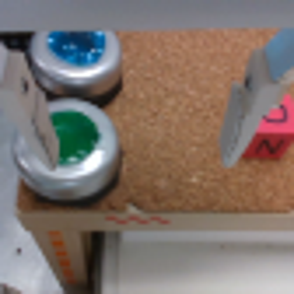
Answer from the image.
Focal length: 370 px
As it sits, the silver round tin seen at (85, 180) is 38 millimeters tall.
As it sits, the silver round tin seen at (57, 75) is 44 millimeters tall.
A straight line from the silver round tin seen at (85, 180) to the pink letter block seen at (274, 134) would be 132 millimeters long.
